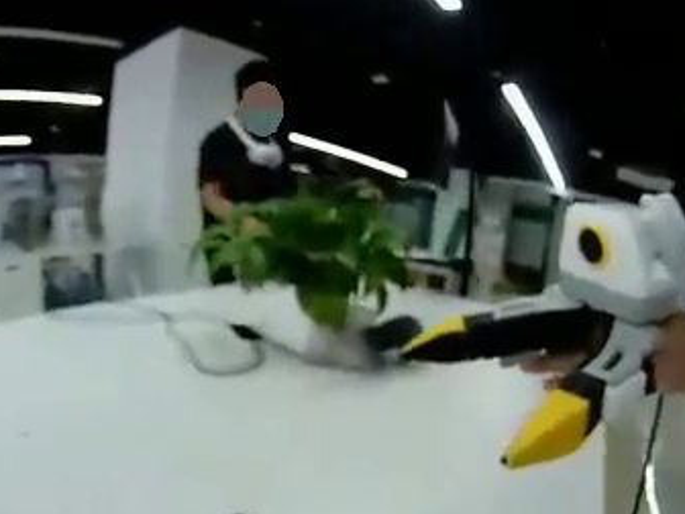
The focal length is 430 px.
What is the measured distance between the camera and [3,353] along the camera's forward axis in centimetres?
62.1

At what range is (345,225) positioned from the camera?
0.742m

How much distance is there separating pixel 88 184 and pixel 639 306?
4.359 metres

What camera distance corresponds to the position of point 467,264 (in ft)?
6.724

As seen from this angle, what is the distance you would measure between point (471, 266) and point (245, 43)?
2.932 m

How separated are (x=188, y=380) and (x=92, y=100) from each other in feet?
14.393

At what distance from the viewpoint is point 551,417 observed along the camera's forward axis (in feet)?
0.582

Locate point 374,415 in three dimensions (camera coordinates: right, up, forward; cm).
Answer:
(4.8, -21.6, 56.8)

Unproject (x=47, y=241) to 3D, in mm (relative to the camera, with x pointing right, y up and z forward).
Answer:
(-2553, 272, 3186)

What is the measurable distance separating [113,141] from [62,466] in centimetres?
369.3

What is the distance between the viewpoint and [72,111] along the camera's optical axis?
3664 mm

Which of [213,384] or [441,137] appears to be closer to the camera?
[213,384]

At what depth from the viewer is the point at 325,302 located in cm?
73.3

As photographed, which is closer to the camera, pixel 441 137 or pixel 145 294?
pixel 441 137

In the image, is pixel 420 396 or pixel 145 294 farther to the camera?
pixel 145 294

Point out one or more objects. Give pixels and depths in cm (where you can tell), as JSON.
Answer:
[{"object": "potted green plant", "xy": [317, 249], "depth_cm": 71.7}, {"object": "person", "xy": [251, 145], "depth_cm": 161.1}, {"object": "cable", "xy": [208, 337]}]

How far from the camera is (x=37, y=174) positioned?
3.191 metres

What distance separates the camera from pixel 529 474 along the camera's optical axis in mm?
441
